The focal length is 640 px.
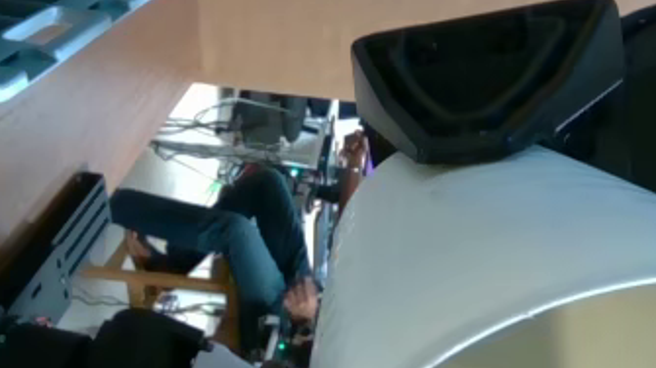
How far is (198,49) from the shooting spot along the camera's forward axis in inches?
34.27

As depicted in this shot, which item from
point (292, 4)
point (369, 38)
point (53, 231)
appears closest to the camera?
point (369, 38)

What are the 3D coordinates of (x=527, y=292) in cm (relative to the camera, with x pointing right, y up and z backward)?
(2.1, -1.1, -6.8)

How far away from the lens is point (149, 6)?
0.69m

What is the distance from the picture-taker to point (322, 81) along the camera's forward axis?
0.87 metres

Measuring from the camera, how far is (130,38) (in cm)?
65.4

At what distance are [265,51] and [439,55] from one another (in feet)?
2.38

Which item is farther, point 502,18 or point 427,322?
point 502,18

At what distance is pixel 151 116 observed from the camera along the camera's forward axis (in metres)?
0.75

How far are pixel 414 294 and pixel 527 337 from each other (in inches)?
2.85

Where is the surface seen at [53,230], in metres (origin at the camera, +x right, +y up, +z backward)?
(-0.240, -0.040, -0.544)

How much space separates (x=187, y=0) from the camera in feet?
2.65

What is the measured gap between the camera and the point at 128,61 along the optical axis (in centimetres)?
65.8

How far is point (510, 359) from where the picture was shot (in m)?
0.14

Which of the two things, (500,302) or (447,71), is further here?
(447,71)

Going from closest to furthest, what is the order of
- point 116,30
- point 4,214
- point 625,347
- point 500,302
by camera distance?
point 500,302 < point 625,347 < point 4,214 < point 116,30

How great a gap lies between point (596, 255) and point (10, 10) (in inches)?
15.28

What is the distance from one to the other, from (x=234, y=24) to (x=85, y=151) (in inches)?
12.73

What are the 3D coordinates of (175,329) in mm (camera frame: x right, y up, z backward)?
(-107, -102, -442)

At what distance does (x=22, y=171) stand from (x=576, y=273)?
50.1cm

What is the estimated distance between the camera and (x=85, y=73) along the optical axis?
0.57 m

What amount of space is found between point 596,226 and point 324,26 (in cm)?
77.2

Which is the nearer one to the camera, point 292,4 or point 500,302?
point 500,302
